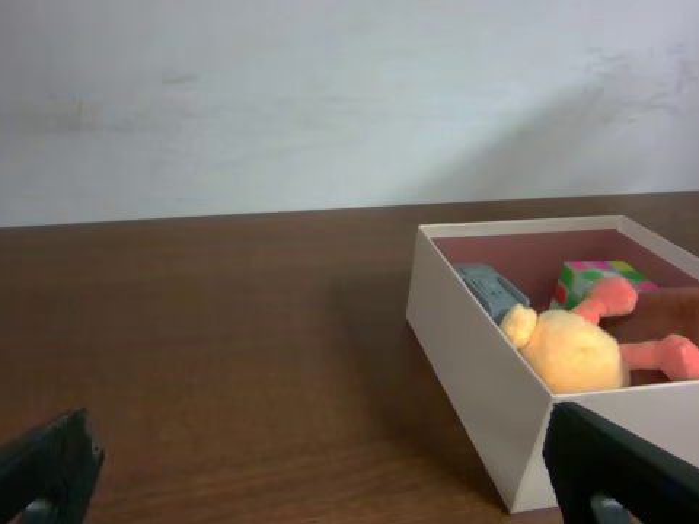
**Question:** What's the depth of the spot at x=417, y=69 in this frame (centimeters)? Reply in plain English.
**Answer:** The depth of the spot at x=417, y=69 is 58.9 centimeters.

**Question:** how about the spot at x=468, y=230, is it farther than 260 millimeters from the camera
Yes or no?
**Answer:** Yes.

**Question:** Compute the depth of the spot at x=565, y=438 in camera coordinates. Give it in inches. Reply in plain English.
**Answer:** The camera is separated from the spot at x=565, y=438 by 3.6 inches.

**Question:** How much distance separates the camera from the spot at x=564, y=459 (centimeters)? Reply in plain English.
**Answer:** Relative to the camera, the spot at x=564, y=459 sits at a depth of 9.2 centimeters.

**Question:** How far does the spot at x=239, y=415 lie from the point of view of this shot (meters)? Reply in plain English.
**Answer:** The estimated depth of the spot at x=239, y=415 from the camera is 0.318 meters.

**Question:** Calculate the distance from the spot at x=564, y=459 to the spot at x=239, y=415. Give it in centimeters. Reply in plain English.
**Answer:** The segment joining the spot at x=564, y=459 and the spot at x=239, y=415 has a length of 26.3 centimeters.

